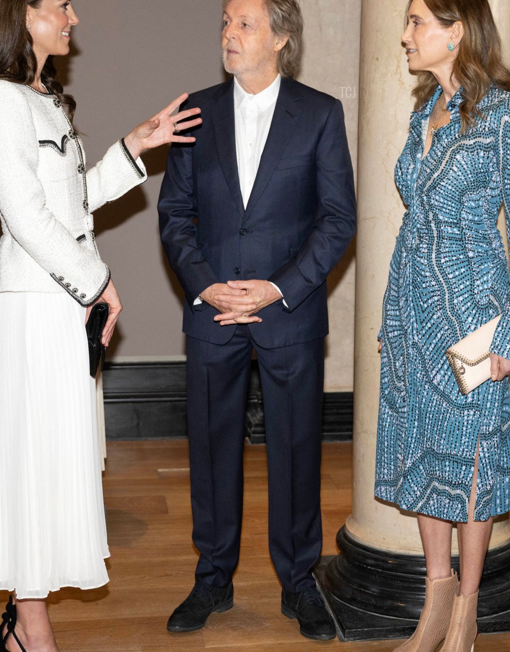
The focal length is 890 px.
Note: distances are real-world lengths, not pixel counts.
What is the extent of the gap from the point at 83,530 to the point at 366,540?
1.09 m

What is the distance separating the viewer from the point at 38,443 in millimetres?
2345

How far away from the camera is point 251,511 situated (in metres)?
3.92

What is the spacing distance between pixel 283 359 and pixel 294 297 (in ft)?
0.68

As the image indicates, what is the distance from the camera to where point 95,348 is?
2437mm

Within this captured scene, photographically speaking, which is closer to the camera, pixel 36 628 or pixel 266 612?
pixel 36 628

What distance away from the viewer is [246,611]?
3.00 metres

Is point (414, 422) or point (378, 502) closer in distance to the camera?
point (414, 422)

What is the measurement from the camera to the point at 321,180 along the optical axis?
2.72 metres

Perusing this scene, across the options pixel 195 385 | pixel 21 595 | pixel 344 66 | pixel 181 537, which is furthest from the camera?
pixel 344 66

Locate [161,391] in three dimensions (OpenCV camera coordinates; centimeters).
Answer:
(-53, 37, 502)

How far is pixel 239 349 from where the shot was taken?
2790mm

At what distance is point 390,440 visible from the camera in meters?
2.67

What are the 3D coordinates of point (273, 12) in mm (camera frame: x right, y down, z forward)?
(56, -944, 2663)

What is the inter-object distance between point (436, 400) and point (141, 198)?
2.82 metres

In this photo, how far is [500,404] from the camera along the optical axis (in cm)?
247

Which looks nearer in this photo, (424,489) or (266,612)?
(424,489)

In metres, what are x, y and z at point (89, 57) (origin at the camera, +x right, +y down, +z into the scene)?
(-0.89, -1.43, 4.71)

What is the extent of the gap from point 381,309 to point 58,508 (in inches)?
49.1

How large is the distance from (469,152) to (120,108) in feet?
9.29

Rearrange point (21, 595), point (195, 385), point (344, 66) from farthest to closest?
point (344, 66), point (195, 385), point (21, 595)

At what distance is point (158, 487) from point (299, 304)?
72.4 inches

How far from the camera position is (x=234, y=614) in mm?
2982
